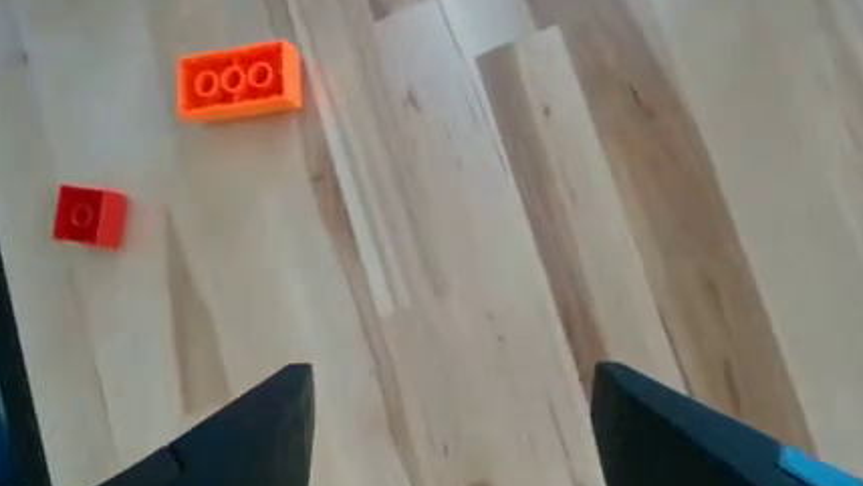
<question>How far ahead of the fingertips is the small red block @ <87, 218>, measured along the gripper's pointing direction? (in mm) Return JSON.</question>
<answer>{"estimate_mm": 260}</answer>
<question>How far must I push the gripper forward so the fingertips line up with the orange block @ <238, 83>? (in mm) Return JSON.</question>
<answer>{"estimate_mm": 277}</answer>
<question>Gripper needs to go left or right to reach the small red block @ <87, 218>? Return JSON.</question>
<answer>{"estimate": "left"}</answer>
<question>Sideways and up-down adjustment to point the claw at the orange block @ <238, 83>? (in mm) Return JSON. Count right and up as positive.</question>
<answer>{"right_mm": -99, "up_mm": 29}</answer>
